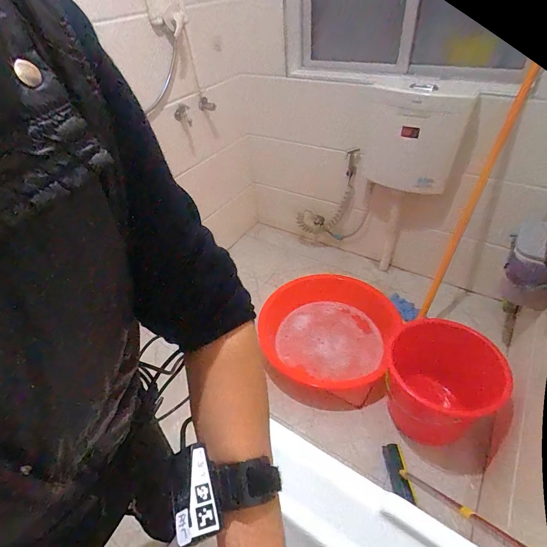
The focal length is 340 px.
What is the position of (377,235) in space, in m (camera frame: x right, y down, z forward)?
(0.543, -0.195, 1.748)

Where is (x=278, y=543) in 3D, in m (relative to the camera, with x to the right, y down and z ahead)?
(0.005, 0.235, 0.292)

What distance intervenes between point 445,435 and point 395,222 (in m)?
0.94

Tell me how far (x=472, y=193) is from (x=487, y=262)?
365 mm

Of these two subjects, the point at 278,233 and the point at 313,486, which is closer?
the point at 313,486

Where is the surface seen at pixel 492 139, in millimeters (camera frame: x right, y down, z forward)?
(773, -471, 1183)

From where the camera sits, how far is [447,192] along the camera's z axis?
4.485 ft

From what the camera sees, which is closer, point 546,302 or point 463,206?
point 546,302

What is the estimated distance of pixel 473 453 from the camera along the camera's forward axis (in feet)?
3.45

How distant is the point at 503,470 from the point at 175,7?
5.857ft

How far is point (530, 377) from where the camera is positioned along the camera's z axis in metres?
1.23

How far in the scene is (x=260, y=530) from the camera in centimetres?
29.2

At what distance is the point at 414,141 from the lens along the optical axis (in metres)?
1.29

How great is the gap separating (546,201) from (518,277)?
0.38m

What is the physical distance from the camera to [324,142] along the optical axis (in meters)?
1.66

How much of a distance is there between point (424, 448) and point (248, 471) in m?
1.06

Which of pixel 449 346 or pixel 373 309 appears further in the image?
pixel 373 309

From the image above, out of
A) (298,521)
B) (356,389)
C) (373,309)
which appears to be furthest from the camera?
(373,309)

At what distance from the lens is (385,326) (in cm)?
149.9

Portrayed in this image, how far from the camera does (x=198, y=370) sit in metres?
0.33

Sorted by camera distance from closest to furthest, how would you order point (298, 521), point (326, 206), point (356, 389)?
1. point (298, 521)
2. point (356, 389)
3. point (326, 206)

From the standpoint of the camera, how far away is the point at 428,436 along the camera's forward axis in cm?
112.9

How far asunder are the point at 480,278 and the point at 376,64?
1025 mm
